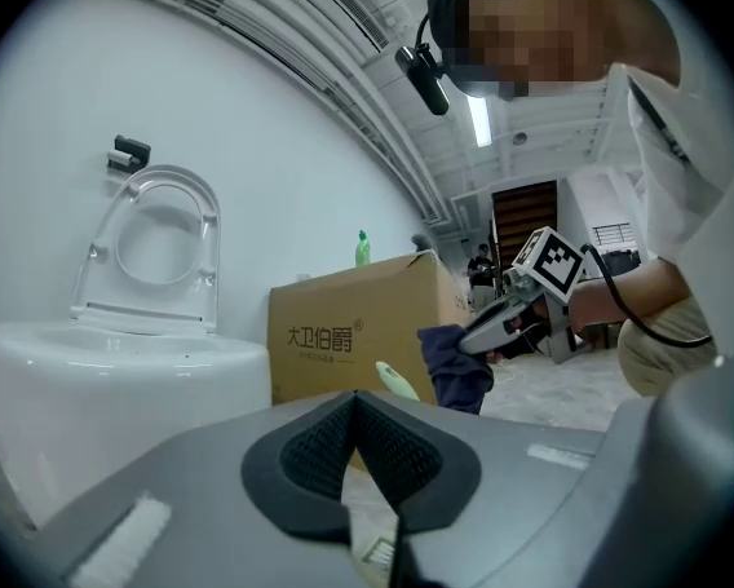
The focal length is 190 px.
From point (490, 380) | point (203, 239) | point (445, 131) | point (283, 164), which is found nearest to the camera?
point (490, 380)

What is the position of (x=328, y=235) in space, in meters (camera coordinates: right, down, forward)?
(-0.269, -0.415, 1.338)

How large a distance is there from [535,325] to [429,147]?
9.879ft

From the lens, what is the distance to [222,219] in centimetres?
73.5

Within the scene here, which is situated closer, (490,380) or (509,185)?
(490,380)

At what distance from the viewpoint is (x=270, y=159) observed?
3.164 ft

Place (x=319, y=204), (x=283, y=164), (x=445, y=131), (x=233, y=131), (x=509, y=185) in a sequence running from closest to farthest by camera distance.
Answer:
(x=233, y=131) < (x=283, y=164) < (x=319, y=204) < (x=445, y=131) < (x=509, y=185)

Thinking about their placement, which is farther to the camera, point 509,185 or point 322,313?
point 509,185

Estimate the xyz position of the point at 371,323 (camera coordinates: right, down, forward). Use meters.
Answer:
(0.013, 0.083, 0.542)

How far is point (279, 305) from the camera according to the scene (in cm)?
83.0

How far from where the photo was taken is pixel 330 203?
139.0 centimetres

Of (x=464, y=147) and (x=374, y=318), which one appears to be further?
(x=464, y=147)

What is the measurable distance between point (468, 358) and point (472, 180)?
3698mm

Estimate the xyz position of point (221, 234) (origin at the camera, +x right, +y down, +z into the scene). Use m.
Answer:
(-0.651, -0.270, 0.731)

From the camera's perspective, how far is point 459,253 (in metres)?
4.43

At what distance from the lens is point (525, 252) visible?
0.22 metres

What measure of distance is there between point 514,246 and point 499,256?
1.295 feet

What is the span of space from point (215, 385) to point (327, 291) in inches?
22.21

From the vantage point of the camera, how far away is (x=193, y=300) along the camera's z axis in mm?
410

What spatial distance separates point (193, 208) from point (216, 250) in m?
0.17

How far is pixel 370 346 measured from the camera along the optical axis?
533 millimetres

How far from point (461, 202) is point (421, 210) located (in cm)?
72.4

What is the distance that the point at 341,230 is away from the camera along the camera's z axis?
1468mm
